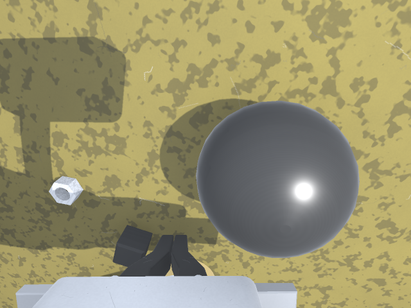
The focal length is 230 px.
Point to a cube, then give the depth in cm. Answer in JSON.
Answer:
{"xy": [132, 246], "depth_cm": 15.4}

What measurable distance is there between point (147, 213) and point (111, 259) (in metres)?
0.060

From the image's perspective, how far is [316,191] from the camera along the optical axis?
0.071 m

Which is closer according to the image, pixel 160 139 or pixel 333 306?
pixel 160 139

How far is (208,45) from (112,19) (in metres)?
0.048

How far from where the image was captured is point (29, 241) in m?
0.189

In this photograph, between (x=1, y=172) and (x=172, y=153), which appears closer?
(x=172, y=153)

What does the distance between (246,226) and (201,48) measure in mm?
86

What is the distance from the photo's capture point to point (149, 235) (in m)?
0.166

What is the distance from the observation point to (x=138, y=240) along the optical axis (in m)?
0.159

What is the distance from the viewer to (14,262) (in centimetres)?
20.2

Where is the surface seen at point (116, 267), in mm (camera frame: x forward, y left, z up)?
(190, 72, -92)

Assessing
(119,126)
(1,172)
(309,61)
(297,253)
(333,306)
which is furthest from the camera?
(333,306)

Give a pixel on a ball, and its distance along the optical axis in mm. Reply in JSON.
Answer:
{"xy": [277, 178], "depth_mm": 72}

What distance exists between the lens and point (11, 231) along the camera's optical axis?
0.610 ft

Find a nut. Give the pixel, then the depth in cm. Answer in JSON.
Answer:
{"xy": [63, 193], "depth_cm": 15.9}

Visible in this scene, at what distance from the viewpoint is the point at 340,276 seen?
168 mm

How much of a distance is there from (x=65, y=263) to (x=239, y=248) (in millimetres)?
146

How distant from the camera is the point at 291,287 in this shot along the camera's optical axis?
99 mm

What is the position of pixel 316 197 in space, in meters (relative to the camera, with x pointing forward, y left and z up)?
(0.072, -0.034, -0.013)
